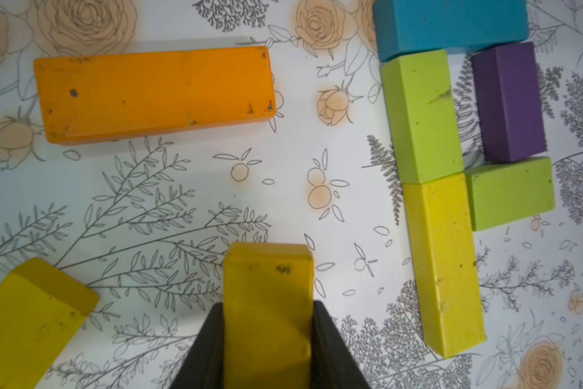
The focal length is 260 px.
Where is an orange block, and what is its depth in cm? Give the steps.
Location: (121, 96)
Edges: (40, 102), (273, 86)
Apparent size = √((273 - 40)² + (102 - 86)²) = 234 px
True size ≈ 8.6 cm
Depth = focal length × true size / apparent size = 260 × 8.6 / 234 = 9.6 cm
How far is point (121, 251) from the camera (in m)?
0.110
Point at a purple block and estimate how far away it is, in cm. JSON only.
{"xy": [504, 66], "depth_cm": 14.1}
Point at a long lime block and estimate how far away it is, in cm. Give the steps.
Location: (509, 190)
Edges: (507, 163), (515, 219)
Apparent size = √((515 - 507)² + (219 - 163)²) = 57 px
True size ≈ 3.0 cm
Depth = focal length × true size / apparent size = 260 × 3.0 / 57 = 13.7 cm
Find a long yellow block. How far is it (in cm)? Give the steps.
Location: (436, 201)
Edges: (433, 180), (456, 354)
Apparent size = √((456 - 433)² + (354 - 180)²) = 176 px
True size ≈ 8.8 cm
Depth = focal length × true size / apparent size = 260 × 8.8 / 176 = 13.0 cm
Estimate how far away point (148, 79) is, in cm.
10.0
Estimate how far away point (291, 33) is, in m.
0.127
